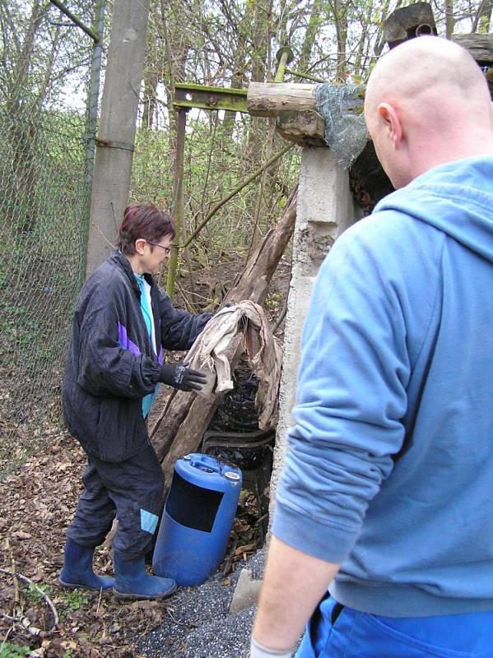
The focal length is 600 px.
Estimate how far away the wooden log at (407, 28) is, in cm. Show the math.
Edges: (383, 32), (434, 17)
Physical size ≈ 24.7 cm
Size in the image = √((434 − 383)² + (32 − 17)²) = 53 px
Distance from the camera = focal length × physical size ÷ size in the image = 600 × 24.7 ÷ 53 = 279.6 cm
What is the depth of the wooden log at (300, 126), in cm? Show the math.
Edges: (275, 128), (325, 128)
Physical size ≈ 23.7 cm
Size in the image = 325 − 275 = 50 px
Distance from the camera = focal length × physical size ÷ size in the image = 600 × 23.7 ÷ 50 = 284.4 cm
